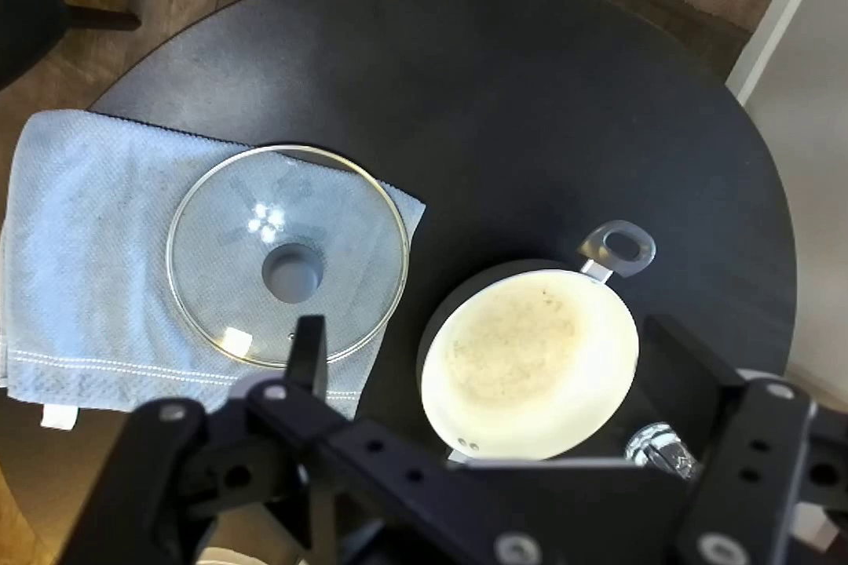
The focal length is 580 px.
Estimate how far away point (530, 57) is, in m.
0.60
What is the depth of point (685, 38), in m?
1.50
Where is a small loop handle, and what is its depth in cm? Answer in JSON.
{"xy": [620, 248], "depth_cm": 67.3}
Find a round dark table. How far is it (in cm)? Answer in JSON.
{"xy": [539, 117], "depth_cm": 62.9}
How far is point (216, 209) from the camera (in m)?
0.61
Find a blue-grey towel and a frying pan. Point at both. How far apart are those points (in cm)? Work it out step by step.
Blue-grey towel: pixel (84, 260), depth ≈ 61.2 cm
Frying pan: pixel (530, 364), depth ≈ 75.0 cm
Difference in the image plane ≈ 52.6 cm
Depth difference = 75.0 - 61.2 = 13.8 cm
Straight-line distance = √(difference in the image plane² + depth difference²) = √(52.6² + 13.8²) = 54.4 cm
